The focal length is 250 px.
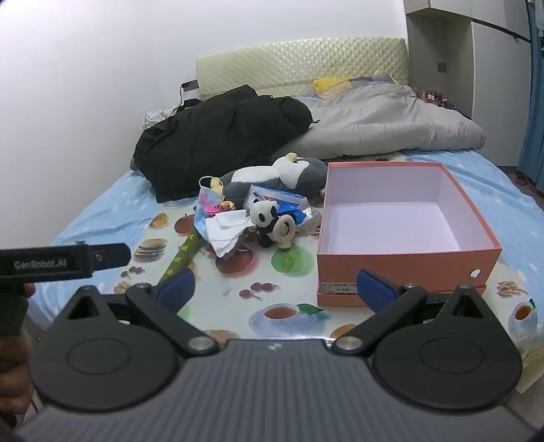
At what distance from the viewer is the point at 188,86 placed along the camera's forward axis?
2077 millimetres

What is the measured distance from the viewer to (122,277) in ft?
1.722

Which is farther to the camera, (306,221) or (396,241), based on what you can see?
(306,221)

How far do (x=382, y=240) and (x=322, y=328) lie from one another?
0.822ft

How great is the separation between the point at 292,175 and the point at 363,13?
1932 mm

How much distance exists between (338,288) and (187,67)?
2.361 meters

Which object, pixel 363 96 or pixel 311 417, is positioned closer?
pixel 311 417

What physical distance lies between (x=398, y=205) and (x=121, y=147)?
1.882 metres

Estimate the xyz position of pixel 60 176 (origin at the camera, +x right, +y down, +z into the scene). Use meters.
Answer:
(-1.278, -0.196, 1.074)

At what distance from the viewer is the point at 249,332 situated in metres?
0.385

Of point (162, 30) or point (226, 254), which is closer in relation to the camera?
point (226, 254)

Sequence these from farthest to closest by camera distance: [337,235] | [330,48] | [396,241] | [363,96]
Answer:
[330,48] → [363,96] → [337,235] → [396,241]

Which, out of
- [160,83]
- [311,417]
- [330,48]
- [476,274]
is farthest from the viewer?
[160,83]

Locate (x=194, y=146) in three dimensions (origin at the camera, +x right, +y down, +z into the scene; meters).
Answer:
(-0.281, -0.219, 0.819)

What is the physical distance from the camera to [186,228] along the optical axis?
2.206ft

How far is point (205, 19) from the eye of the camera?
1725 mm

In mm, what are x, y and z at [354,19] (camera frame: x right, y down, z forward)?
(653, -1599, 1600)

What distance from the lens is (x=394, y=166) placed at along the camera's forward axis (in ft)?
1.922

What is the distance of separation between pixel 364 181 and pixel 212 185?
0.420m

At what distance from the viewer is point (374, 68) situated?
171.9 centimetres

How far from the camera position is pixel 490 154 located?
5.089 ft

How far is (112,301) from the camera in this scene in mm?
73

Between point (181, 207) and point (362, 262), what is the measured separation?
0.615m
